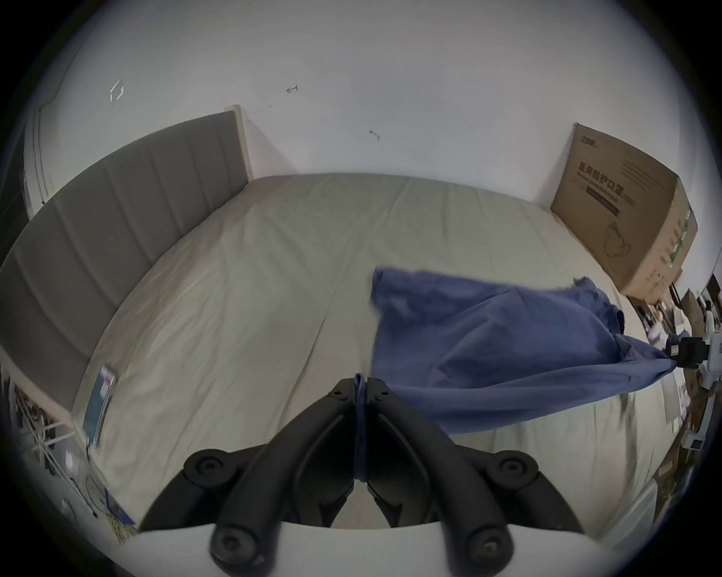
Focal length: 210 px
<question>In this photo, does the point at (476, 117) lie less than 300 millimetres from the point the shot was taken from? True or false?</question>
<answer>false</answer>
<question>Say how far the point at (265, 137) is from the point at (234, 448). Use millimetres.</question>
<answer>about 1057 millimetres</answer>
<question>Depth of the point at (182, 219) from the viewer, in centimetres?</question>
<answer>about 49.9 centimetres</answer>
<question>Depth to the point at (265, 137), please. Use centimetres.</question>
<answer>about 72.6 centimetres</answer>
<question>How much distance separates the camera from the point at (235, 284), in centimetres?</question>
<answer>about 35.3 centimetres</answer>
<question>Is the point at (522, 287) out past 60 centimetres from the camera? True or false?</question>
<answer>false</answer>
